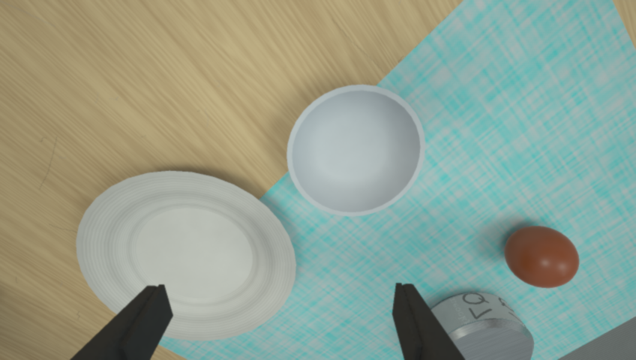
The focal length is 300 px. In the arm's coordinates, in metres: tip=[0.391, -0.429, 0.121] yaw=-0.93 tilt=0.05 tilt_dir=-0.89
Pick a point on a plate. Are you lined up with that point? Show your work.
Plate: at (188, 252)
Where the gripper would land: (289, 192)
Offset right in the image ≈ -0.074 m
Offset up in the image ≈ -0.044 m
Image right, in the arm's axes = (cos(yaw), sin(yaw)) = (cos(-0.93), sin(-0.93)) = (0.598, -0.802)
Image up, in the arm's axes = (-sin(yaw), cos(yaw)) = (0.802, 0.598)
Move = offset right * image right + offset up * image up = -0.074 * (0.598, -0.802) + (-0.044) * (0.802, 0.598) = (-0.080, 0.033) m
Target = tip + move = (0.391, -0.429) + (-0.080, 0.033) = (0.311, -0.396) m
Length of the move = sqrt((-0.080)^2 + 0.033^2) = 0.087 m
Lined up (within 0.02 m)? 0.087 >= 0.02, so no
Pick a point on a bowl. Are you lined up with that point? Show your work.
Bowl: at (355, 150)
Where the gripper would land: (289, 192)
Offset right in the image ≈ 0.044 m
Offset up in the image ≈ 0.031 m
Image right, in the arm's axes = (cos(yaw), sin(yaw)) = (cos(-0.93), sin(-0.93)) = (0.598, -0.802)
Image up, in the arm's axes = (-sin(yaw), cos(yaw)) = (0.802, 0.598)
Move = offset right * image right + offset up * image up = 0.044 * (0.598, -0.802) + 0.031 * (0.802, 0.598) = (0.051, -0.017) m
Target = tip + move = (0.391, -0.429) + (0.051, -0.017) = (0.442, -0.446) m
Length of the move = sqrt(0.051^2 + (-0.017)^2) = 0.054 m
Lined up (within 0.02 m)? 0.054 >= 0.02, so no
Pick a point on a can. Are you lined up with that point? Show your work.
Can: at (484, 327)
Where the gripper would land: (289, 192)
Offset right in the image ≈ 0.140 m
Offset up in the image ≈ -0.100 m
Image right, in the arm's axes = (cos(yaw), sin(yaw)) = (cos(-0.93), sin(-0.93)) = (0.598, -0.802)
Image up, in the arm's axes = (-sin(yaw), cos(yaw)) = (0.802, 0.598)
Move = offset right * image right + offset up * image up = 0.140 * (0.598, -0.802) + (-0.100) * (0.802, 0.598) = (0.004, -0.172) m
Target = tip + move = (0.391, -0.429) + (0.004, -0.172) = (0.395, -0.601) m
Length of the move = sqrt(0.004^2 + (-0.172)^2) = 0.172 m
Lined up (within 0.02 m)? 0.172 >= 0.02, so no
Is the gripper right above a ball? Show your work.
Ball: at (541, 256)
Where the gripper would land: (289, 192)
Offset right in the image ≈ 0.163 m
Offset up in the image ≈ -0.036 m
Image right, in the arm's axes = (cos(yaw), sin(yaw)) = (cos(-0.93), sin(-0.93)) = (0.598, -0.802)
Image up, in the arm's axes = (-sin(yaw), cos(yaw)) = (0.802, 0.598)
Move = offset right * image right + offset up * image up = 0.163 * (0.598, -0.802) + (-0.036) * (0.802, 0.598) = (0.069, -0.152) m
Target = tip + move = (0.391, -0.429) + (0.069, -0.152) = (0.460, -0.581) m
Length of the move = sqrt(0.069^2 + (-0.152)^2) = 0.167 m
Lined up (within 0.02 m)? 0.167 >= 0.02, so no
